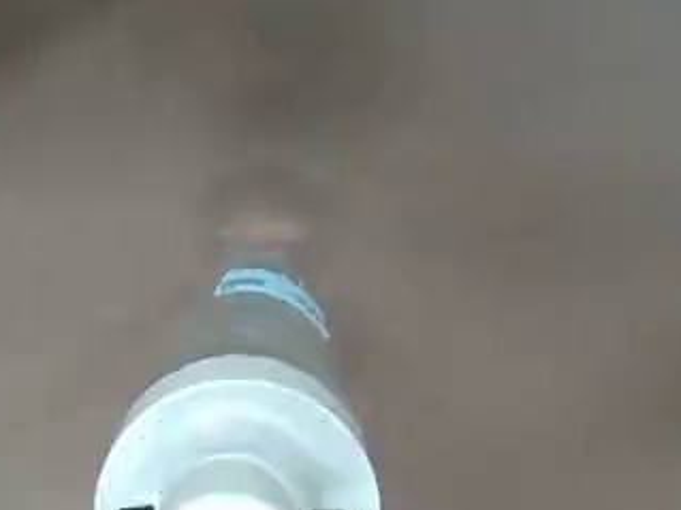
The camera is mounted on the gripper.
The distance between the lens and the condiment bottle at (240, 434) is 6.7 inches.
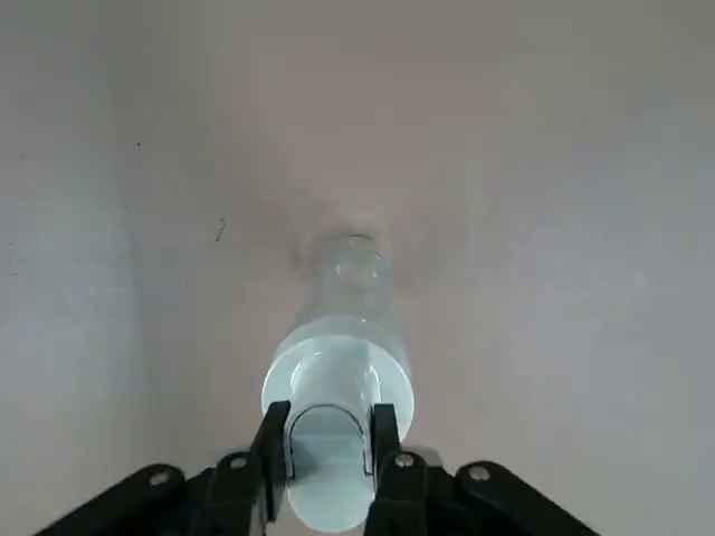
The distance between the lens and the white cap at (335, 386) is 5.7 inches.
